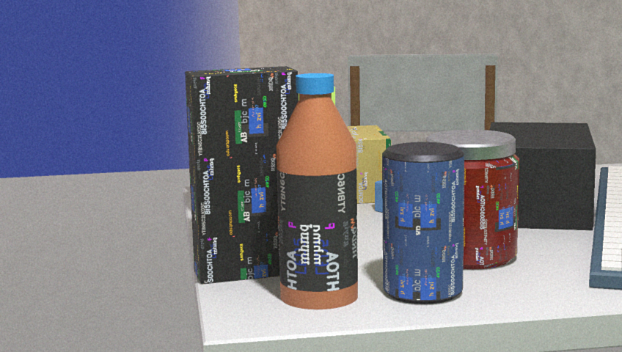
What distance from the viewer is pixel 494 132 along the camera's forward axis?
0.959 metres

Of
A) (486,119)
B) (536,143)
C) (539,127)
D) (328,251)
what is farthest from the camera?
(486,119)

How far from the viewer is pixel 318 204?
81.4 centimetres

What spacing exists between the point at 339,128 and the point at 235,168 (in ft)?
0.379

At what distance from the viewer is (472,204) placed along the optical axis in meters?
0.909

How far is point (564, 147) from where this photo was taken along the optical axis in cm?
103.6

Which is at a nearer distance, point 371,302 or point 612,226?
point 371,302

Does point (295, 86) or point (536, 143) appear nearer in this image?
point (295, 86)

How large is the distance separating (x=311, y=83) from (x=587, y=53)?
3.699 metres

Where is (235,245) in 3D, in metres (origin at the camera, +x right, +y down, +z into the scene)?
(-0.066, 0.060, 0.902)

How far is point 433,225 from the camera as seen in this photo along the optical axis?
822 millimetres

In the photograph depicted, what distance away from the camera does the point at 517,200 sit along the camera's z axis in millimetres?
935

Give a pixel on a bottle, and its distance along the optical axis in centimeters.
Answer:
[317,202], 81.4 centimeters

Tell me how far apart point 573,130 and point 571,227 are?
0.132 meters

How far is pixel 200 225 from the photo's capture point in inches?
35.07

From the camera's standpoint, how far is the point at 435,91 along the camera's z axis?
9.673 feet

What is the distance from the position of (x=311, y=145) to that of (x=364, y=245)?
0.228 metres

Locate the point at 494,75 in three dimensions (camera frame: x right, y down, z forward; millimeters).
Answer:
(510, -281, 2909)
